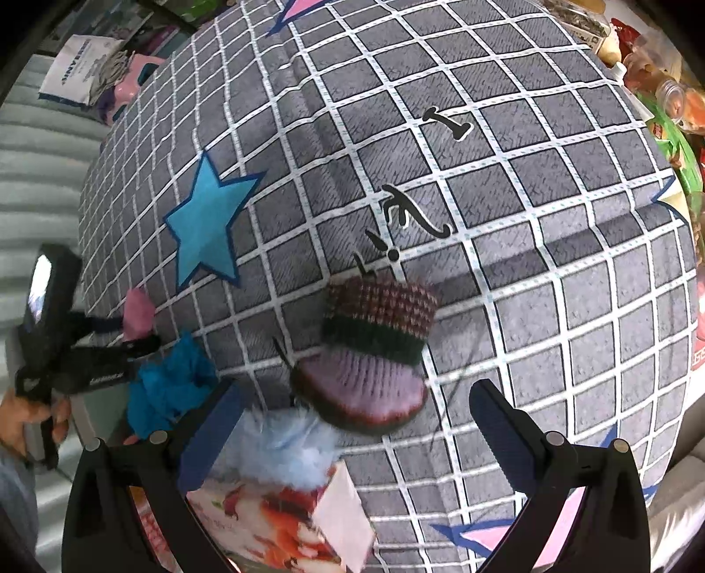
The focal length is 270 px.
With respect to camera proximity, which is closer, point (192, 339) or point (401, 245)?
point (401, 245)

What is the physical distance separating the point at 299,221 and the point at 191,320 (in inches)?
5.29

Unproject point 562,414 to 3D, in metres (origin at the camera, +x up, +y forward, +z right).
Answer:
(-0.072, 0.123, 0.130)

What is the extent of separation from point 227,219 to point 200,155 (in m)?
0.080

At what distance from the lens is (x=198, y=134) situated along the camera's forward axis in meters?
0.187

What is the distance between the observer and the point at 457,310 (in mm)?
139

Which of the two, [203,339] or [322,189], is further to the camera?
[203,339]

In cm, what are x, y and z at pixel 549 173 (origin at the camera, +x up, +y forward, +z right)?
(7.3, 11.3, 11.1)

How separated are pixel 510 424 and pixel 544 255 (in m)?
0.097

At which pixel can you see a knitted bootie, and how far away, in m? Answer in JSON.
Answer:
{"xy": [375, 348], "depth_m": 0.109}

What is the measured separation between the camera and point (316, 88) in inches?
5.88

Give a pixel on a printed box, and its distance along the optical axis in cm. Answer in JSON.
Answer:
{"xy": [282, 525], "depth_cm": 11.8}

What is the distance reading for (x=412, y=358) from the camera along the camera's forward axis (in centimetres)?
11.4

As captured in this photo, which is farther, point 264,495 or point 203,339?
point 203,339

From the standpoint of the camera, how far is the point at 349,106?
145mm

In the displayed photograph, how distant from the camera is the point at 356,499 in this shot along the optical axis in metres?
0.165

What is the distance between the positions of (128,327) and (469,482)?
33.7cm

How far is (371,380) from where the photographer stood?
0.351ft

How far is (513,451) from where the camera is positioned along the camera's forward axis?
6.7 centimetres
